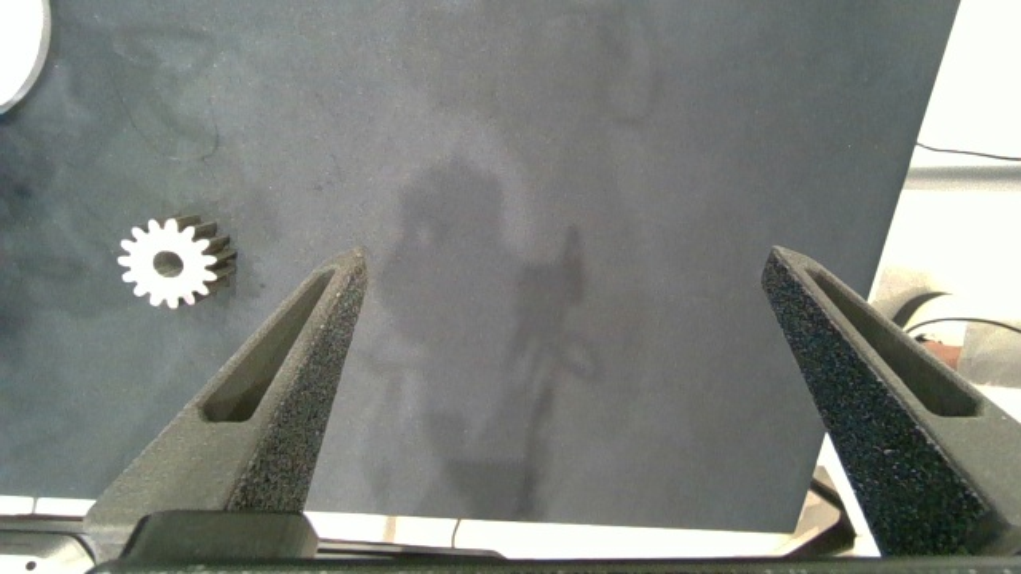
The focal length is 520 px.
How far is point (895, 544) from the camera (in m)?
0.08
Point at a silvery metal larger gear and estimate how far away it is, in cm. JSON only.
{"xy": [179, 260], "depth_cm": 29.8}
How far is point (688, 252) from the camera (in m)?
0.36
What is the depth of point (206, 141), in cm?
30.1
